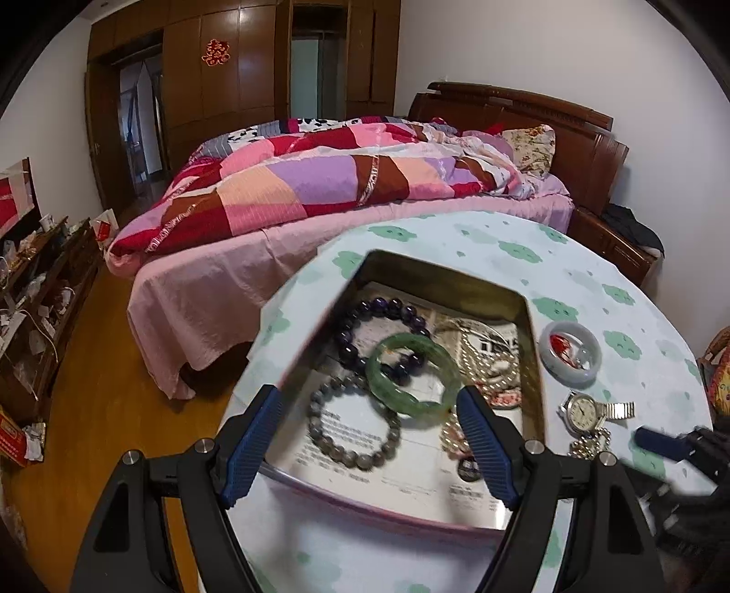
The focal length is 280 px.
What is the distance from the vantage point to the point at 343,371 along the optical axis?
19.6 centimetres

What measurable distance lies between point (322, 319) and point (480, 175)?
3.701 feet

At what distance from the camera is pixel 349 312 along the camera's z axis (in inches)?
8.98

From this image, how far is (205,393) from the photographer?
0.824m

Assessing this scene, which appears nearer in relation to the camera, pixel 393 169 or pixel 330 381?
pixel 330 381

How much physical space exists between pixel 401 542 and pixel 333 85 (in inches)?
145.40

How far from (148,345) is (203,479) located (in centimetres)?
79.6

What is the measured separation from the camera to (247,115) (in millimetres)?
2188

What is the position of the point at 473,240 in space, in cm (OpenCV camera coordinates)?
(15.1, -10.6, 37.2)

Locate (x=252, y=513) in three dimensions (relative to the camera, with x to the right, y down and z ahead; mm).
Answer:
(-66, 114, 120)

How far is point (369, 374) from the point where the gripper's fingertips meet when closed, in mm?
41

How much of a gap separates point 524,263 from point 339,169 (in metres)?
0.620

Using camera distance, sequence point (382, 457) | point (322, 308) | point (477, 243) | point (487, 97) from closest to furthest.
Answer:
point (382, 457), point (322, 308), point (477, 243), point (487, 97)

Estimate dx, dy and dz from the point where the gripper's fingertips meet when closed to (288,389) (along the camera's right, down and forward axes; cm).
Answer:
(-4.5, 0.8, 2.2)

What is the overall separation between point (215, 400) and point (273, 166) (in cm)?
76.4

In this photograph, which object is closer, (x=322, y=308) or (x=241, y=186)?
(x=322, y=308)

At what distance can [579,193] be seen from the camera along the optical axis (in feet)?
3.722

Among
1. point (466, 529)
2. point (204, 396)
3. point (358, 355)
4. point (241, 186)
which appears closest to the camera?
point (466, 529)

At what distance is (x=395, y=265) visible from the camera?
25.1 cm

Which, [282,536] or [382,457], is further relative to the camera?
[382,457]

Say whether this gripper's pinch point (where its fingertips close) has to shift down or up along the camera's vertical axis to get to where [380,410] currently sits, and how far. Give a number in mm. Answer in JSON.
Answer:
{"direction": "down", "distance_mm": 28}

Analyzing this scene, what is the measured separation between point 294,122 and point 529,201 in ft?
5.283

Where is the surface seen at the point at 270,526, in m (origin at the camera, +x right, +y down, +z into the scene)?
(-0.054, 0.117, 0.115)

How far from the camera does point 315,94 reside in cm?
288.2

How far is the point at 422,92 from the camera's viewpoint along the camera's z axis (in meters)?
2.279

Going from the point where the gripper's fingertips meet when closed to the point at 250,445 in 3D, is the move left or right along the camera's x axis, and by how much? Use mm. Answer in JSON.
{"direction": "left", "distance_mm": 38}

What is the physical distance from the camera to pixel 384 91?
8.439ft
